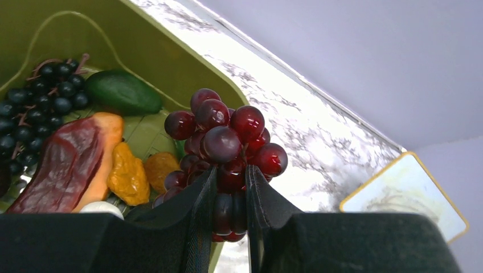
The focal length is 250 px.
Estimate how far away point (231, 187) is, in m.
0.140
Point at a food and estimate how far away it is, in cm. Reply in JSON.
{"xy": [128, 184], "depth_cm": 31.6}
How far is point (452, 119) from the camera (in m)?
0.732
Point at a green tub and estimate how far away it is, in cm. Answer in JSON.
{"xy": [54, 28], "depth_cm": 26.8}
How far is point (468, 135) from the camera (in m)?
0.785
